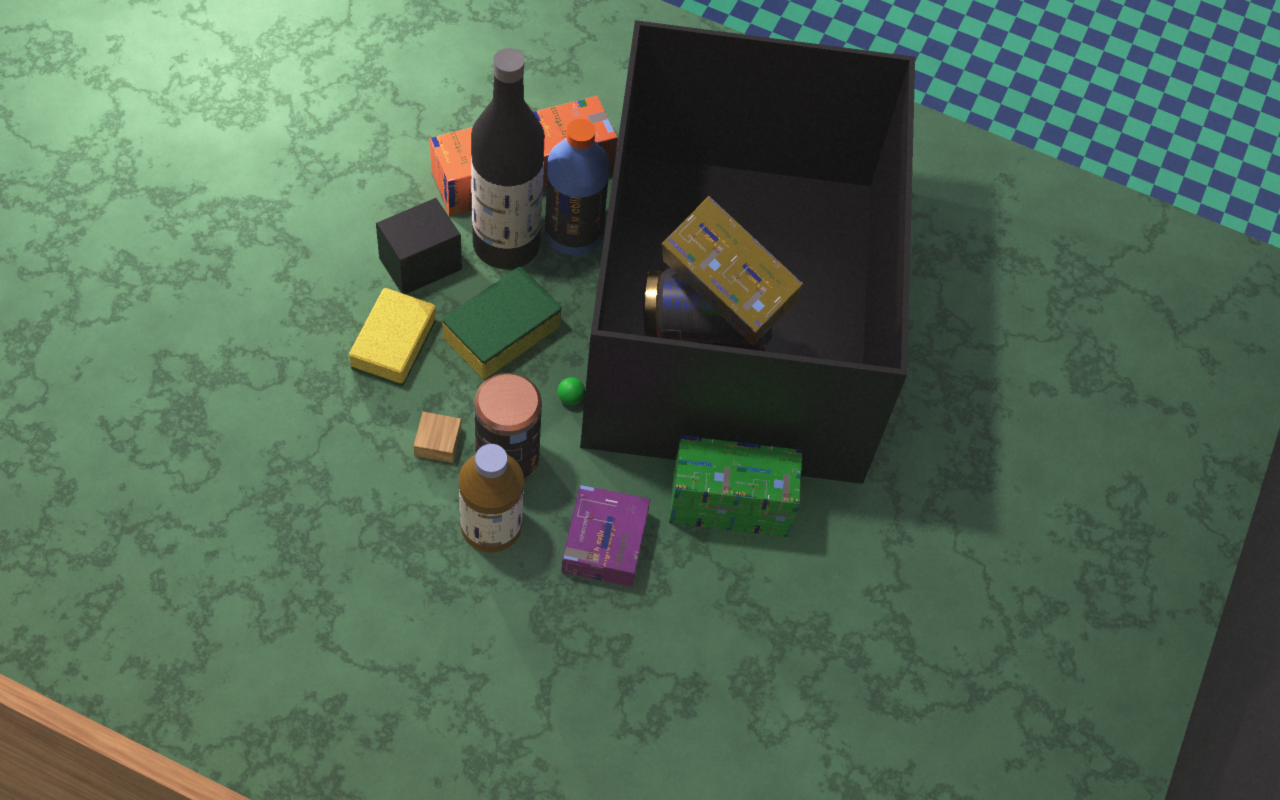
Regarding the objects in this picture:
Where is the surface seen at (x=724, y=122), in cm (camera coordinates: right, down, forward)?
(9.5, -31.3, 191.6)

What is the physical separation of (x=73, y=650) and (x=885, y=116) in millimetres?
1016

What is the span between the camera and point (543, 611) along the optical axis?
5.529 ft

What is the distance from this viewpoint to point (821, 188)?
1.98 metres

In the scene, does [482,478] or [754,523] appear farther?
[754,523]

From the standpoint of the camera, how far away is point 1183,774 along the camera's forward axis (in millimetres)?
1604

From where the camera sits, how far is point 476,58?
2044mm

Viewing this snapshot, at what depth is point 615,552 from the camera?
1.69 m

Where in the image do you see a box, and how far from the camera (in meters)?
[736, 486], 1.686 meters

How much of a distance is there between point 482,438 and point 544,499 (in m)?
0.11

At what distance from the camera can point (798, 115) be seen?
74.52 inches

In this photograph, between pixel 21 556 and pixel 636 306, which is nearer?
pixel 21 556

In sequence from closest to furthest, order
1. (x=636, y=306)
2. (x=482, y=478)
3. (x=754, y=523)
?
(x=482, y=478)
(x=754, y=523)
(x=636, y=306)

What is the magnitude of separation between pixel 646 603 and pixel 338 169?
2.081 feet

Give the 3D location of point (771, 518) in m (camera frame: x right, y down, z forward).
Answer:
(0.133, 0.120, 1.714)

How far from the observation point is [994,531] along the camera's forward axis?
1769 mm

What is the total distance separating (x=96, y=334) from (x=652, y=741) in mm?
734

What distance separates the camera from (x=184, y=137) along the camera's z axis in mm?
1950
